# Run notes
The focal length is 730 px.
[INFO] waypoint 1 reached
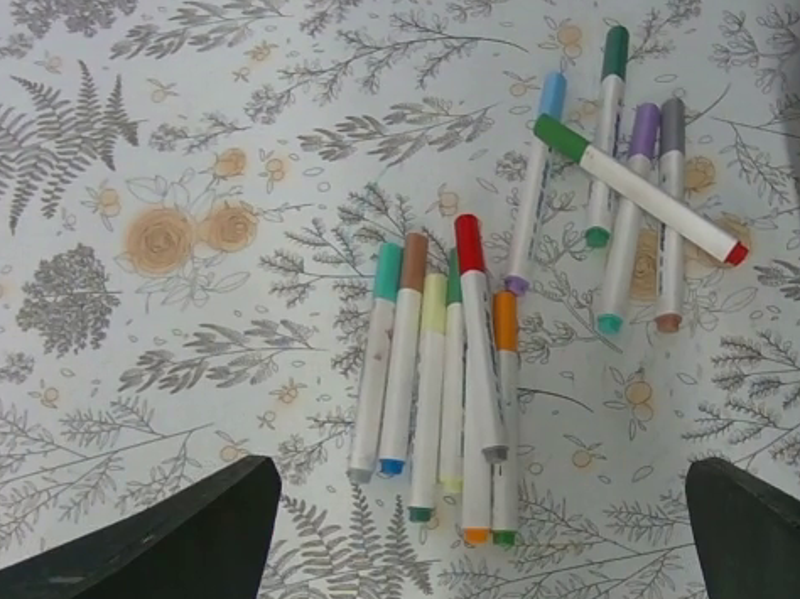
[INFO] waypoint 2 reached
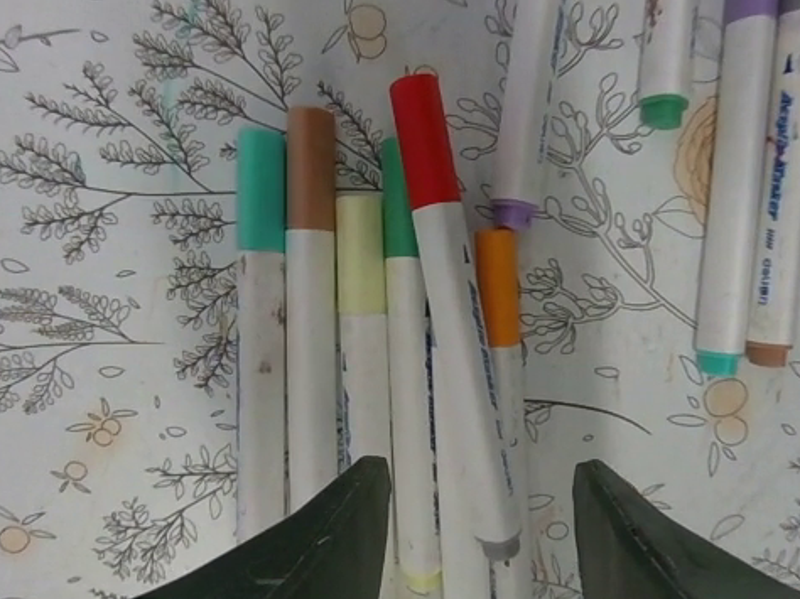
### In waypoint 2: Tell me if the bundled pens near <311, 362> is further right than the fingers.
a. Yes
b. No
b.

